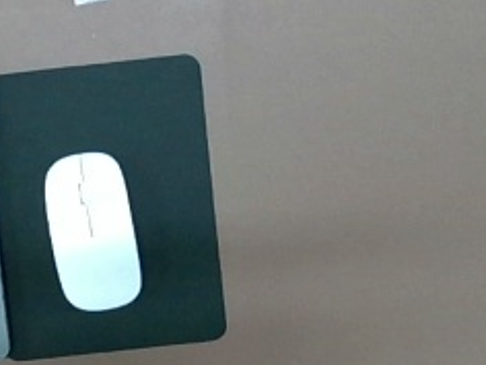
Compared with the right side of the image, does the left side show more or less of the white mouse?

more

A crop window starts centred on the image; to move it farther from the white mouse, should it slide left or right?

right

